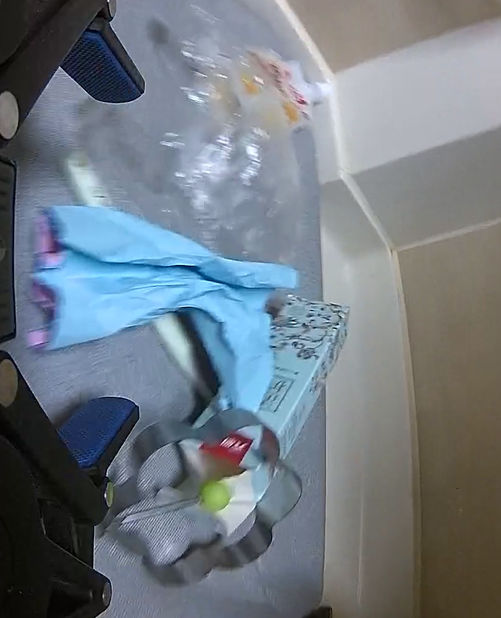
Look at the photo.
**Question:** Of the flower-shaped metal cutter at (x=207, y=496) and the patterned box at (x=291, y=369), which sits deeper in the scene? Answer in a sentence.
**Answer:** The patterned box is further away.

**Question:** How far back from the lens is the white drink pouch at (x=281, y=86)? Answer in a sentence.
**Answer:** The depth is 0.346m.

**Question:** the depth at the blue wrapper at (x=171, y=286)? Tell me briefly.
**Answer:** 0.178m, roughly.

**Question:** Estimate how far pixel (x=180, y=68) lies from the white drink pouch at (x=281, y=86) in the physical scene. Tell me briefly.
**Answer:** Looks like 0.111m.

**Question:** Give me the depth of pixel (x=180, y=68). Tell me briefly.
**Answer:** Depth: 0.267m.

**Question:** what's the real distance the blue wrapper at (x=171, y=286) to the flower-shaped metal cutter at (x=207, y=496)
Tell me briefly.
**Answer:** Around 0.086m.

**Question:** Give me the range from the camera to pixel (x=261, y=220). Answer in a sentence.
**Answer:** It's 0.301m away.

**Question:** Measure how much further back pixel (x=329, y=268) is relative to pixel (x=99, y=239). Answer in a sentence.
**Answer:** That's about 0.313m.

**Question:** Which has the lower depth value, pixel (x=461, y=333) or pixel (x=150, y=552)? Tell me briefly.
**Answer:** Should be pixel (x=150, y=552).

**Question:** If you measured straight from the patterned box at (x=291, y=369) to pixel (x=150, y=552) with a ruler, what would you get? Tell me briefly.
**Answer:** Around 0.109m, point to point.

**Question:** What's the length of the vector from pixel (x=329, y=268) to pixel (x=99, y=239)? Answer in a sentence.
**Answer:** My estimate is 0.342m.

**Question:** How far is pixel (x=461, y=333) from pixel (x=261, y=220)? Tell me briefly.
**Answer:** Around 0.252m.

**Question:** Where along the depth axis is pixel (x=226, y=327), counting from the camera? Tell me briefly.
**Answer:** 0.188m.

